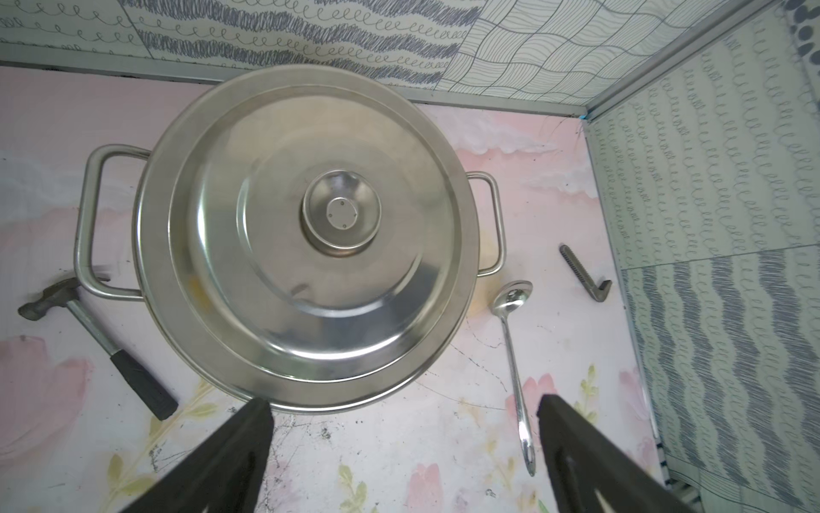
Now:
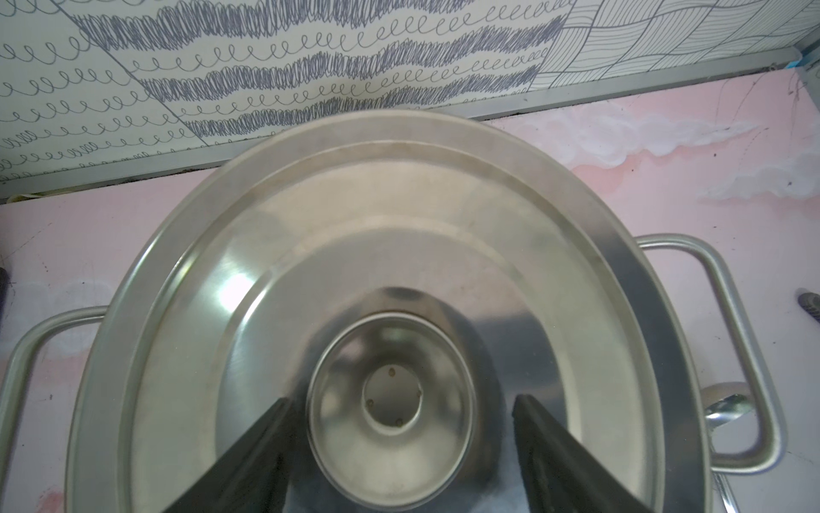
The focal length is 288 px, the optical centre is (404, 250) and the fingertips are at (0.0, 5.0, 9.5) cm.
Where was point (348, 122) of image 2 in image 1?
[322, 71]
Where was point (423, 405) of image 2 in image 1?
[356, 220]
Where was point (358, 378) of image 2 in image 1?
[324, 202]
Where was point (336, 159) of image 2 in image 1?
[312, 91]
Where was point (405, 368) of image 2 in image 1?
[349, 201]
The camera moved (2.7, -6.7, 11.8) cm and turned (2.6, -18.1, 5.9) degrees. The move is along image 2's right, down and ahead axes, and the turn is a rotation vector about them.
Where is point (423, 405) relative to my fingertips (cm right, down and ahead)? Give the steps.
Match in image 1: (356, 220)
Lens distortion: small, but non-square pixels can throw off triangulation
Depth ~ 10.4 cm
Right of the camera ~ 0.7 cm
Down from the camera ~ 5.3 cm
Offset = (right, down, depth) - fingertips = (0.7, 5.3, 10.4) - (0.0, 5.0, 9.5) = (0.7, 0.3, 0.9) cm
Between the fingers? maybe
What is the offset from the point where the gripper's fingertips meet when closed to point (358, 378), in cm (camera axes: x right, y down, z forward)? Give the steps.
Match in image 1: (324, 202)
Lens distortion: small, but non-square pixels can throw off triangulation
Depth ~ 10.5 cm
Right of the camera ~ -1.7 cm
Down from the camera ~ 4.4 cm
Offset = (right, down, depth) - fingertips = (-1.7, 4.4, 10.5) - (0.0, 5.0, 9.5) = (-1.7, -0.6, 1.0) cm
Between the fingers? maybe
